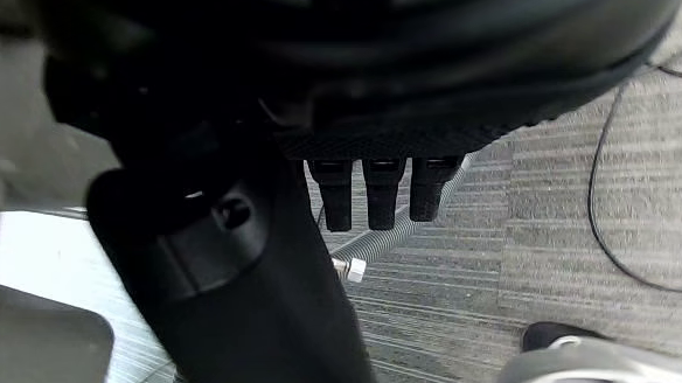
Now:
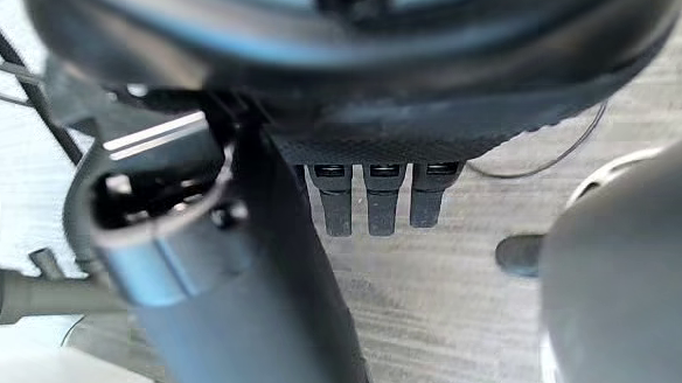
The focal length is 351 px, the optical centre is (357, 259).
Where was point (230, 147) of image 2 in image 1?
moved
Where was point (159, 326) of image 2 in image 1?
moved
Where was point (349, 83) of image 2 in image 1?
on the gripper
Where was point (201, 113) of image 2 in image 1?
moved
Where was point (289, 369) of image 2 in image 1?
moved
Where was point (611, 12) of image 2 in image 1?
on the gripper
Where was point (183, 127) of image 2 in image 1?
moved
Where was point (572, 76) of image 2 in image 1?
on the gripper
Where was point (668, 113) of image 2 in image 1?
out of view
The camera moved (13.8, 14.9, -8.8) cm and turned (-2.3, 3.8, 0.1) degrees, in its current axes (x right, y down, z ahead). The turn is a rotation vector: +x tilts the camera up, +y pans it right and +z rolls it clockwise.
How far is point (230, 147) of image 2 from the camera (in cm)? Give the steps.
Match in image 1: it moved, so can't triangulate
Depth ~ 5.2 cm
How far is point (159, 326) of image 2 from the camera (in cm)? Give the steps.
Match in image 1: it moved, so can't triangulate
Depth ~ 5.2 cm
